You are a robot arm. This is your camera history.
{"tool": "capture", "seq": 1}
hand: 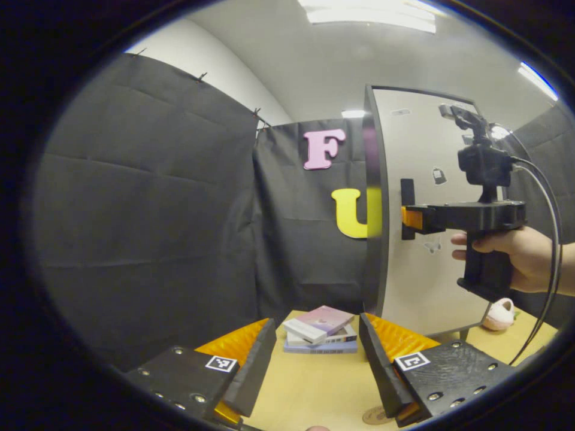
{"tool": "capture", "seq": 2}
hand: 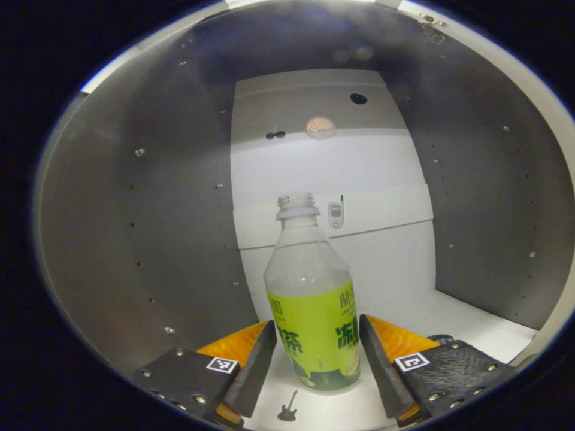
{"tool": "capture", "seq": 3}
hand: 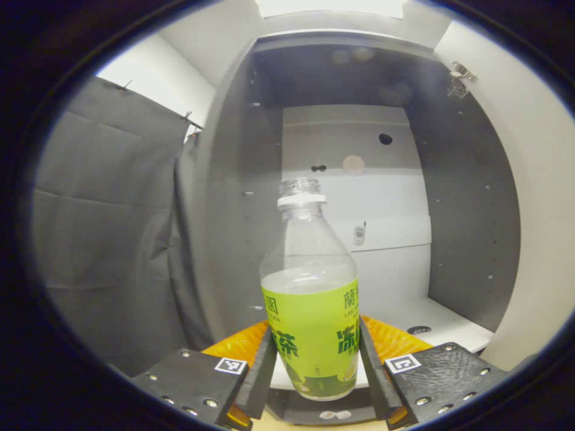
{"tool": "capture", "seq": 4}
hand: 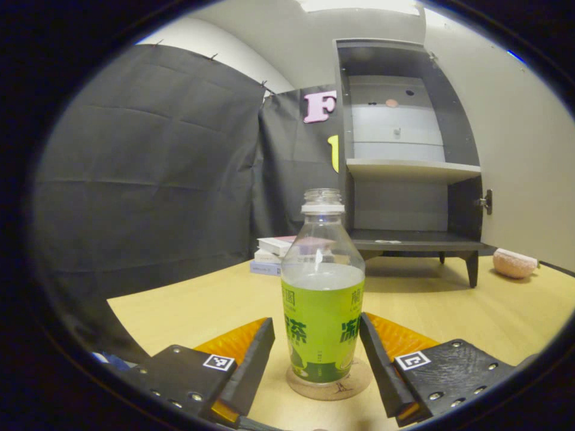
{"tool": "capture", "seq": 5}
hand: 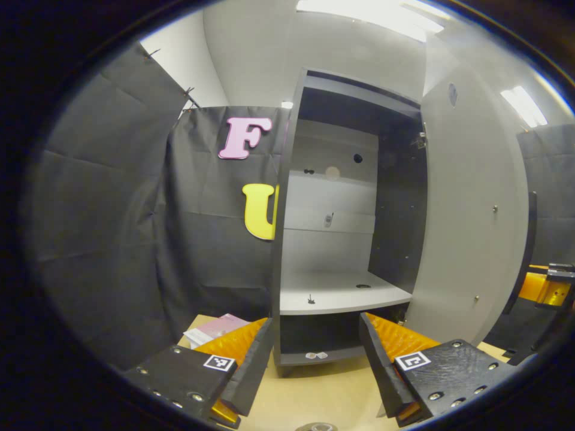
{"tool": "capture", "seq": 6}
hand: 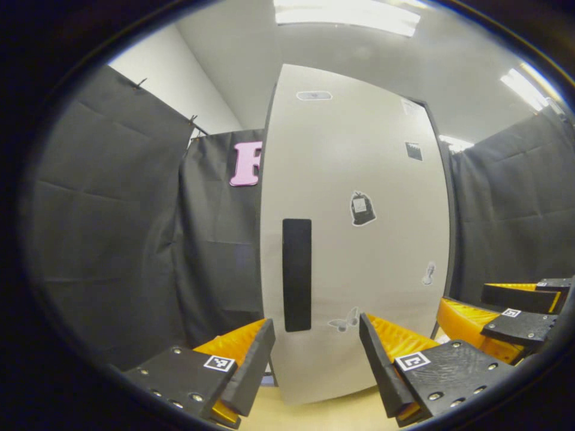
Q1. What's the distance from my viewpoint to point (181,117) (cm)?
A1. about 105.2 cm

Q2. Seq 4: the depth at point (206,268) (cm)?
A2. about 91.2 cm

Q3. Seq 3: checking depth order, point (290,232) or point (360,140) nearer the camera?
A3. point (290,232)

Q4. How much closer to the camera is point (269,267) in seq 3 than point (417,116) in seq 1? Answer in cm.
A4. 27.2 cm

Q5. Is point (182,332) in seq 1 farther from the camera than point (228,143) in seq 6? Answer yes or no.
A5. no

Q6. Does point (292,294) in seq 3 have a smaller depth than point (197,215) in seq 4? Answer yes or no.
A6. yes

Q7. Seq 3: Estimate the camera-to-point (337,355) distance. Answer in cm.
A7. about 9.1 cm

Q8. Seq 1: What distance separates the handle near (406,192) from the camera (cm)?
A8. about 36.4 cm

